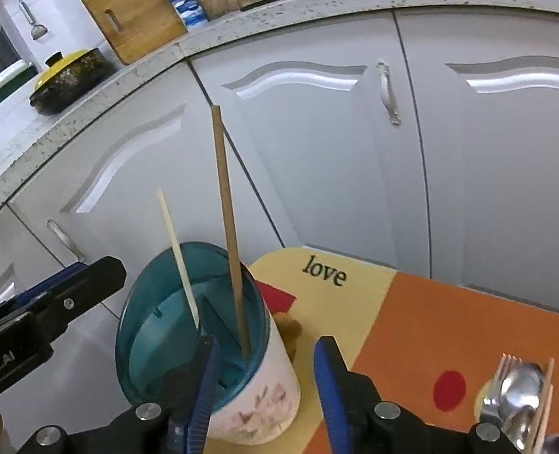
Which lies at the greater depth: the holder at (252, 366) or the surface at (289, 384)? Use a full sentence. Depth comparison of the holder at (252, 366) and the surface at (289, 384): the farther is the surface at (289, 384).
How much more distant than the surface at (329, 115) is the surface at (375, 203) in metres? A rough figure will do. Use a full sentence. Along the optical axis, the surface at (375, 203) is offset behind the surface at (329, 115) by 0.10 meters.
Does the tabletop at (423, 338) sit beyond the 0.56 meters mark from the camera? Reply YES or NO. NO
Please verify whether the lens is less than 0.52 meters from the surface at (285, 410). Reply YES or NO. YES
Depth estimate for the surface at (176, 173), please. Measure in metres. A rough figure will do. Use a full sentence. Looking through the camera, the surface at (176, 173) is about 0.71 meters away.
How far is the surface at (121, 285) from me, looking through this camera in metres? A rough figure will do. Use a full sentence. From the viewpoint of this photo, the surface at (121, 285) is 0.16 meters away.
